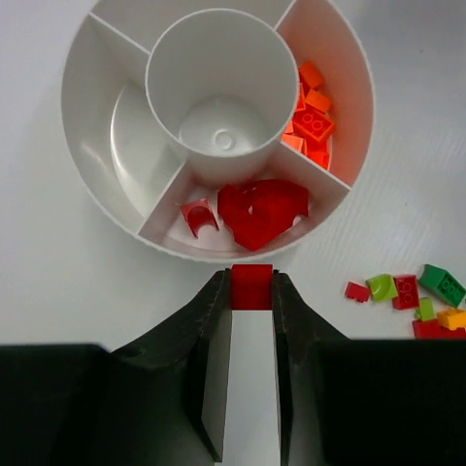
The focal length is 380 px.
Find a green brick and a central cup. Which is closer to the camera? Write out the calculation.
Green brick: at (437, 281), depth ≈ 26.9 cm
Central cup: at (221, 80), depth ≈ 21.3 cm
Depths: 21.3 < 26.9
Answer: central cup
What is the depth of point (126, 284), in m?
0.258
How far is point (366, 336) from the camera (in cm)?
27.7
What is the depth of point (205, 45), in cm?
17.4
